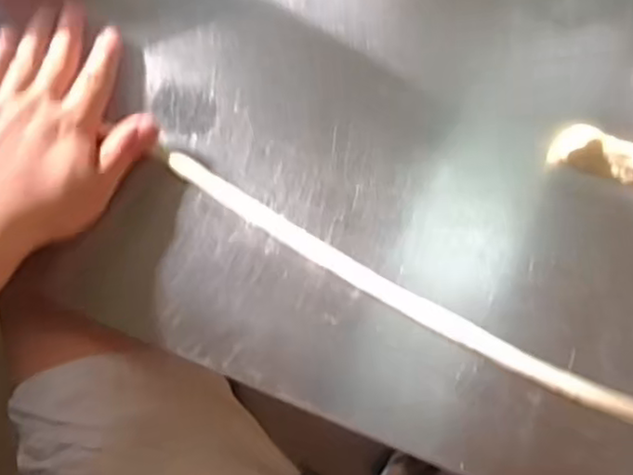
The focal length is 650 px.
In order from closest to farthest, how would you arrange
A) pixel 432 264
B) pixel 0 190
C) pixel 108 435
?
1. pixel 0 190
2. pixel 432 264
3. pixel 108 435

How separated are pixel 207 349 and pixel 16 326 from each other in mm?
203

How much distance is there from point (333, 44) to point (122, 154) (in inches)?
7.52

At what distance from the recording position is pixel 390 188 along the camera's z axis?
524mm

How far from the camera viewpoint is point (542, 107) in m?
0.556

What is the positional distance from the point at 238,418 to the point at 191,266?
7.93 inches

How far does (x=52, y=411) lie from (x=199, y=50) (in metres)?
0.320

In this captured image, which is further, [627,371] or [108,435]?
[108,435]

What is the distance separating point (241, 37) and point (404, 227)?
203 millimetres

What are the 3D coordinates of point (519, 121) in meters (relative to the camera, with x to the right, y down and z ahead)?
(0.173, -0.099, 0.551)

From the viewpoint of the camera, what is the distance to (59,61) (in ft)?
1.712

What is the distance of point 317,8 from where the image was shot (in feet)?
1.824

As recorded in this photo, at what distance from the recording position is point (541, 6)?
1.853 ft

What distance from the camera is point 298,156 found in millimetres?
529

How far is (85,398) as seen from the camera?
22.10 inches

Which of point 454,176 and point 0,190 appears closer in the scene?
point 0,190

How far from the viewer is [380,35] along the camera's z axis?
0.554m

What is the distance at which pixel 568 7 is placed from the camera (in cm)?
56.4

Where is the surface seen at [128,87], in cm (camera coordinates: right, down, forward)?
(-14.6, -11.7, 53.6)

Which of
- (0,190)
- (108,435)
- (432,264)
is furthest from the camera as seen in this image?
(108,435)

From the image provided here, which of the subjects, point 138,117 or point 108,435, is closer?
point 138,117

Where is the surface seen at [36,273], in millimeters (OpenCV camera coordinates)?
(-232, 31, 568)

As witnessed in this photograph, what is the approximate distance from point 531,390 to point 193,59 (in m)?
0.373
